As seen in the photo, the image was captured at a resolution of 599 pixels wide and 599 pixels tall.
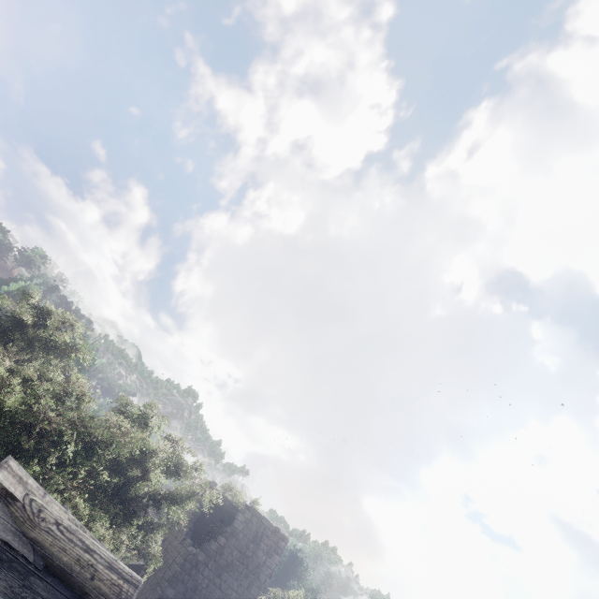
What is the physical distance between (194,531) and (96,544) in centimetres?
2553

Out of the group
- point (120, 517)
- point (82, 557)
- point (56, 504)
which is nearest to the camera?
point (82, 557)

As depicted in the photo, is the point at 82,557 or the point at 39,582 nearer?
the point at 39,582

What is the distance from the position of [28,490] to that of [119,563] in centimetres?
152

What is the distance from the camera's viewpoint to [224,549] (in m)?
19.7

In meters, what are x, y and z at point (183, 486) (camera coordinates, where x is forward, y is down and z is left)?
(13.51, 8.42, 5.21)

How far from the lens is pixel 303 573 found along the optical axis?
40.2m

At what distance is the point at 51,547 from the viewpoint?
3.64 meters

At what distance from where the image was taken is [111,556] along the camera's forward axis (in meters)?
3.93

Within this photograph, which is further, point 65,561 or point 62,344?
point 62,344

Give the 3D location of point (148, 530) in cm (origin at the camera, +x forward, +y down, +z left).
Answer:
(1474, 1136, 744)

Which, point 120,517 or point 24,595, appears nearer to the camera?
point 24,595

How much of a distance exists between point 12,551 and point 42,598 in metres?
0.62

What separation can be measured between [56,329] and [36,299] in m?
3.89

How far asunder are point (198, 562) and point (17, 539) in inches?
813

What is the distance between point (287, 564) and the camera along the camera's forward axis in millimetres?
39875

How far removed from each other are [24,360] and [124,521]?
9.62 m

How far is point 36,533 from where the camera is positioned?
3.65m

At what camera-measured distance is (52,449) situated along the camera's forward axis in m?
7.98

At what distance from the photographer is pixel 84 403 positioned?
1141 centimetres

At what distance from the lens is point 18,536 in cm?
354

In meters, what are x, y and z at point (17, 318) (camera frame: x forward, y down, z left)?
(14.93, 0.96, 14.07)

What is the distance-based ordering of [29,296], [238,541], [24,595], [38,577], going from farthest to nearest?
1. [238,541]
2. [29,296]
3. [38,577]
4. [24,595]
